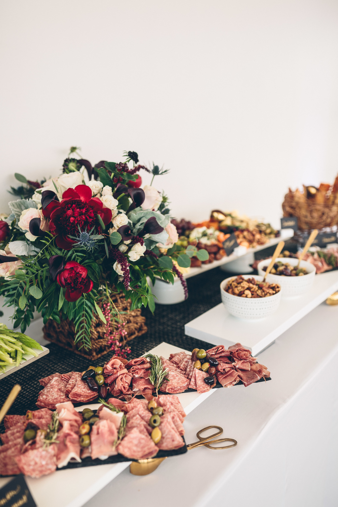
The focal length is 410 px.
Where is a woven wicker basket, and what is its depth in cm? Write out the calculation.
Position in the image: (97, 330)
Endpoints: (45, 338), (145, 318)
Size in the image = √((145 - 45)² + (338 - 318)²) = 102 px
Physical size ≈ 30.3 cm
Depth = focal length · physical size / size in the image = 410 · 30.3 / 102 = 121.8 cm
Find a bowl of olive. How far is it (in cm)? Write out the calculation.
Position in the image: (289, 275)
Endpoints: (257, 266), (313, 281)
Size in the image = √((313 - 257)² + (281 - 266)²) = 58 px
Physical size ≈ 19.0 cm
Depth = focal length · physical size / size in the image = 410 · 19.0 / 58 = 134.3 cm
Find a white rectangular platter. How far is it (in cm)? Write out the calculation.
Position in the image: (233, 257)
Endpoints: (175, 280), (291, 235)
Size in the image = √((291 - 175)² + (280 - 235)²) = 124 px
Physical size ≈ 46.8 cm
Depth = focal length · physical size / size in the image = 410 · 46.8 / 124 = 154.7 cm
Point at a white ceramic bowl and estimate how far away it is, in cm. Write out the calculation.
Position in the image: (249, 303)
Endpoints: (221, 296), (277, 307)
Size in the image = √((277 - 221)² + (307 - 296)²) = 57 px
Physical size ≈ 16.5 cm
Depth = focal length · physical size / size in the image = 410 · 16.5 / 57 = 118.7 cm
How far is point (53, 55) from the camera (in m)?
1.279
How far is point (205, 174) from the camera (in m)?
1.957
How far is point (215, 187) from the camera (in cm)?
205.1
